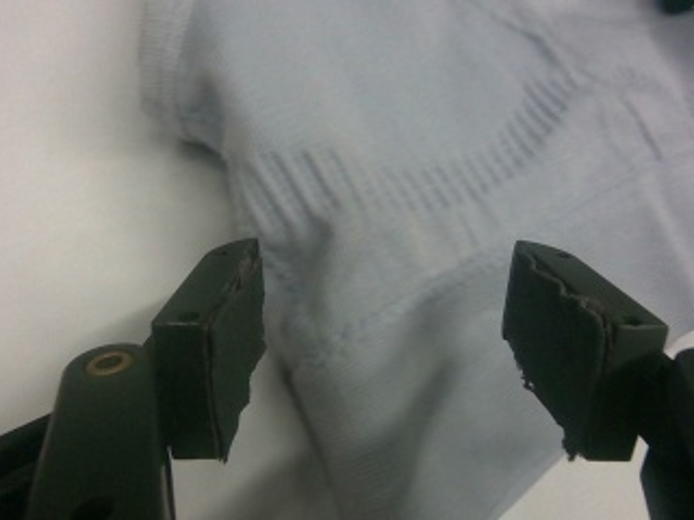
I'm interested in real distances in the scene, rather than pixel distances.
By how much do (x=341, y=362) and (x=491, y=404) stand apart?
0.147 ft

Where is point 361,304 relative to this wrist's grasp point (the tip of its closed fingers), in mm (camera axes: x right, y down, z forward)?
(-5, 4, 4)

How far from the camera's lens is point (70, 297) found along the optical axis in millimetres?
116

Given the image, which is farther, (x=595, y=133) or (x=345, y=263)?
(x=595, y=133)

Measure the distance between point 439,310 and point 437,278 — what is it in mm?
12

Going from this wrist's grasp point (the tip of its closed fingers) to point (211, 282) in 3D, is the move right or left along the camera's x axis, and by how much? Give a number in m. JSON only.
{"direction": "left", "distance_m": 0.032}

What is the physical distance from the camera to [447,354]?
125mm

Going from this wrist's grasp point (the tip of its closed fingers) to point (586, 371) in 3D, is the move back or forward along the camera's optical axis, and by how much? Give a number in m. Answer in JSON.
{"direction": "back", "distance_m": 0.040}

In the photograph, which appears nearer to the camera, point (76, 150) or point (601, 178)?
point (76, 150)

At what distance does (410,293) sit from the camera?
0.428 ft

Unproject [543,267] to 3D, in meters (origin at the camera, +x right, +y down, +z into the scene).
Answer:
(0.037, 0.001, 0.089)

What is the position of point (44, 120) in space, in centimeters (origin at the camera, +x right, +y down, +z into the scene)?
(-9.2, -4.2, 14.1)

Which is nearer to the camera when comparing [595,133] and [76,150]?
[76,150]

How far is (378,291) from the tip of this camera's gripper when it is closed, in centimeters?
1.0

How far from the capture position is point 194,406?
72 millimetres

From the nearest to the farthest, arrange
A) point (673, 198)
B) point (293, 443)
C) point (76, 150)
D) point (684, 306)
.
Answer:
point (293, 443) → point (76, 150) → point (684, 306) → point (673, 198)

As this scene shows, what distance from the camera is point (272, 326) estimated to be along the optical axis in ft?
0.365

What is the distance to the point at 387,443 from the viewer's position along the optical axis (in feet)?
0.329

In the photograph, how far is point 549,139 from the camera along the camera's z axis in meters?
0.207

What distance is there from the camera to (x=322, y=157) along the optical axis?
14.0 cm

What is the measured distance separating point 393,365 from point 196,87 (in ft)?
0.300

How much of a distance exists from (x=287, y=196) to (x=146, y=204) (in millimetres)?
43

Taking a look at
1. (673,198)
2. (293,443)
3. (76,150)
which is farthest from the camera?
(673,198)

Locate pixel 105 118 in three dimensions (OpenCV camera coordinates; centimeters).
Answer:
(-7.7, -4.5, 14.8)

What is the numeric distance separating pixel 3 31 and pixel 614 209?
24.1 cm

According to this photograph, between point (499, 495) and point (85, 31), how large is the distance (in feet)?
0.642

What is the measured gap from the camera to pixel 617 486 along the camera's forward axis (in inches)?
5.21
